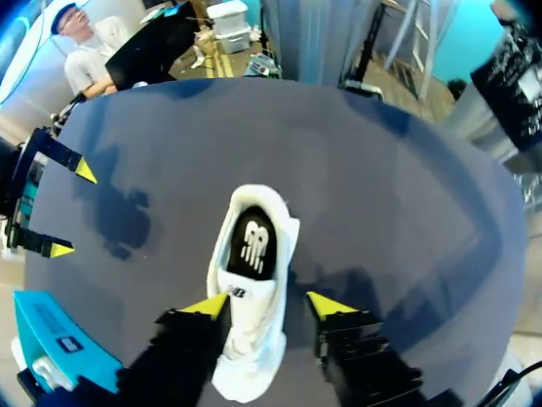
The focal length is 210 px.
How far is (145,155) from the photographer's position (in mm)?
350

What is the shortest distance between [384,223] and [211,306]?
28.1 cm

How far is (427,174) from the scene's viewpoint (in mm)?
302

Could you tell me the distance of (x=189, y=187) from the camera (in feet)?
1.054

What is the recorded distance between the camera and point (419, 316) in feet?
0.772

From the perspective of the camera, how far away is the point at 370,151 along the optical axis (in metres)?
0.320

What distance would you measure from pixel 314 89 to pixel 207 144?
0.780ft

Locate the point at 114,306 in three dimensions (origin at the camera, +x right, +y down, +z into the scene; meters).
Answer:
(-0.295, 0.189, 0.267)

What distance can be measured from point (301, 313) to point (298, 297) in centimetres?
2.5

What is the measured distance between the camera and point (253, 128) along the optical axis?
1.132ft

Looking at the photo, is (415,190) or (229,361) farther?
(415,190)

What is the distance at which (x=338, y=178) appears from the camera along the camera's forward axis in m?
0.309

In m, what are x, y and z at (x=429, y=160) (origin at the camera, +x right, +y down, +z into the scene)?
(0.309, -0.089, 0.310)

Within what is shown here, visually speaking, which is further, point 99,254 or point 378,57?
point 378,57

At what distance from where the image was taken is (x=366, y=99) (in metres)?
0.354

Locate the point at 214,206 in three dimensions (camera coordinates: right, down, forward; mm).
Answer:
(-86, 4, 309)

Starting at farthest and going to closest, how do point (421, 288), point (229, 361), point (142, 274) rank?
point (142, 274) > point (421, 288) > point (229, 361)

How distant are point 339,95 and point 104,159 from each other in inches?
21.26

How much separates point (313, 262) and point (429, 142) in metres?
0.344

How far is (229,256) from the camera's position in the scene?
0.245m

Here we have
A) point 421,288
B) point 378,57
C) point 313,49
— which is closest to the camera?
point 421,288

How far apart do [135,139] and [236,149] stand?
0.817 ft

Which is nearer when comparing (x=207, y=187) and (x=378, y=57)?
(x=207, y=187)
